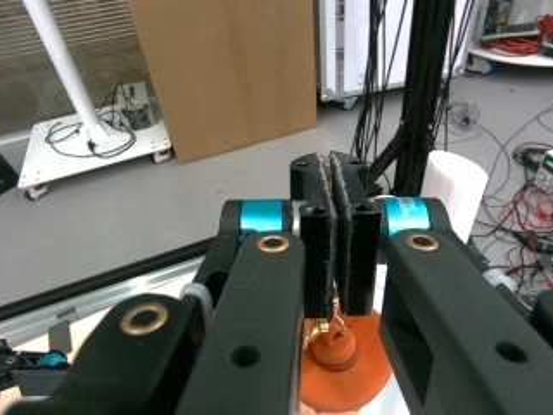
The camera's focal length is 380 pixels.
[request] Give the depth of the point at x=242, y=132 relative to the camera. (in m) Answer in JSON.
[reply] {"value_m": 1.89}
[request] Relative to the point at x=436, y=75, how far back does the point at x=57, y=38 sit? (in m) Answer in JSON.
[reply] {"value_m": 0.57}
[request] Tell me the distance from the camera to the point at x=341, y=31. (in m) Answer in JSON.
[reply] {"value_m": 1.87}
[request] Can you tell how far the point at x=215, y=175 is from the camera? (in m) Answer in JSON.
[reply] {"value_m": 1.75}
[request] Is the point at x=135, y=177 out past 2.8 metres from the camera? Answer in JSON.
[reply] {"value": false}
